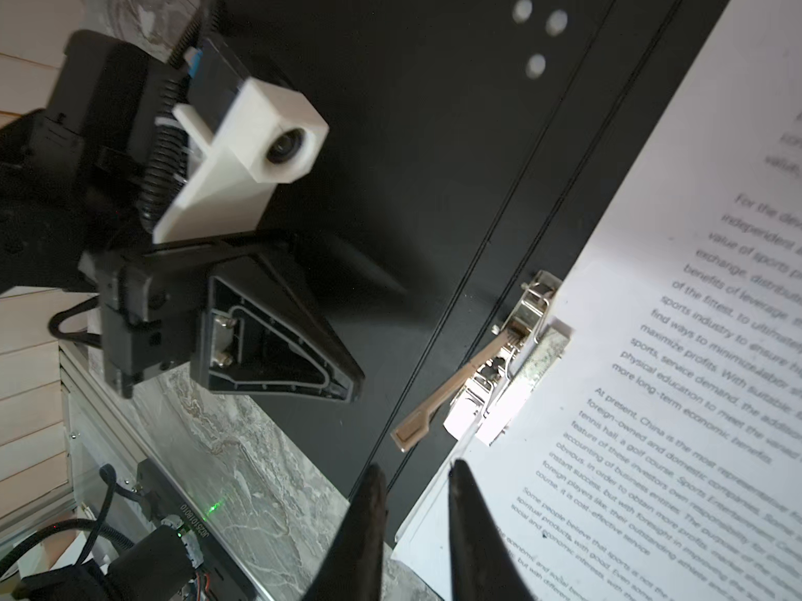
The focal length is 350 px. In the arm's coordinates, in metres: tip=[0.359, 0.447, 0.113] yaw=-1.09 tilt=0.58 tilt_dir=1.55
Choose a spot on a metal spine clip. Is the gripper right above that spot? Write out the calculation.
Metal spine clip: at (508, 367)
Spot straight below the gripper: (498, 359)
Gap right in the image: about 0.005 m
Gap up in the image: about -0.003 m
Image right, in the arm's axes = (cos(yaw), sin(yaw)) = (cos(-1.09), sin(-1.09)) = (0.462, -0.887)
Image up, in the arm's axes = (-sin(yaw), cos(yaw)) = (0.887, 0.462)
Move = gap right * image right + gap up * image up = 0.005 * (0.462, -0.887) + (-0.003) * (0.887, 0.462) = (0.000, -0.006) m
Goal = tip + move = (0.359, 0.447) + (0.000, -0.006) = (0.359, 0.441) m
Distance to move = sqrt(0.000^2 + (-0.006)^2) = 0.006 m
Lined up (within 0.02 m)? 0.006 < 0.02, so yes
